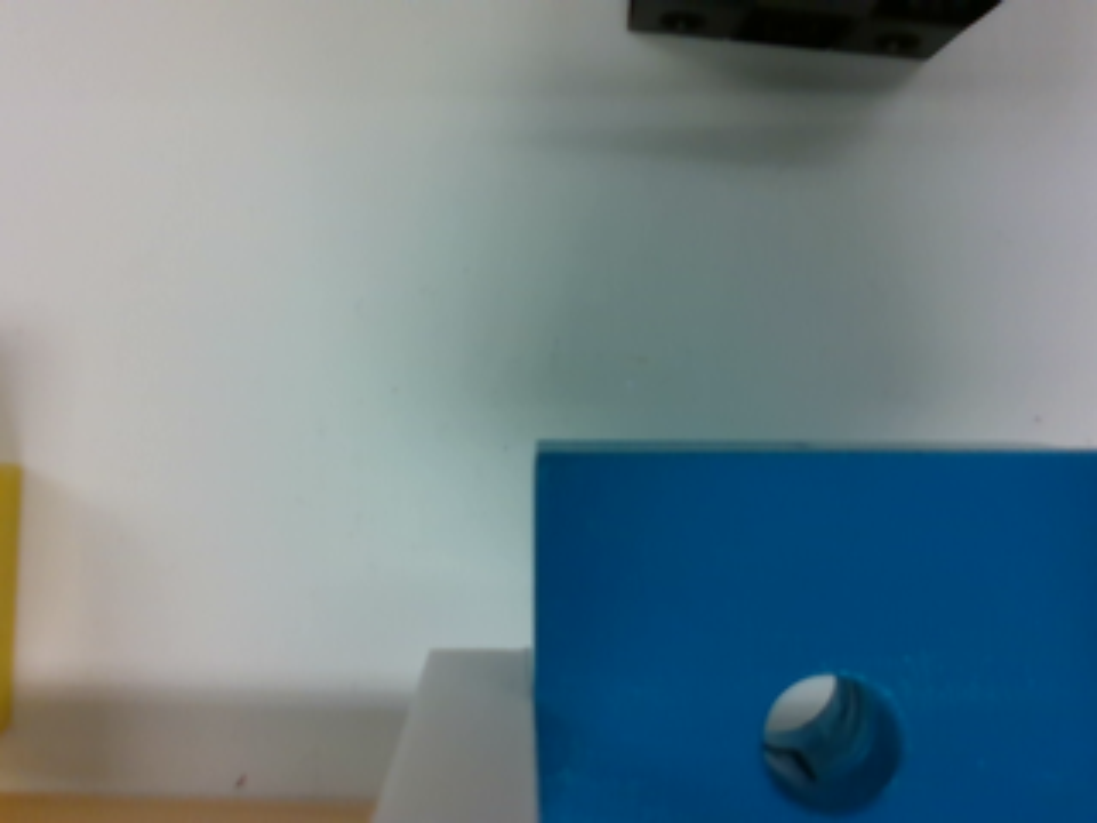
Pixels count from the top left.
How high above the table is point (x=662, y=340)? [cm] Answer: 0.0 cm
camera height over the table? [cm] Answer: 20.1 cm
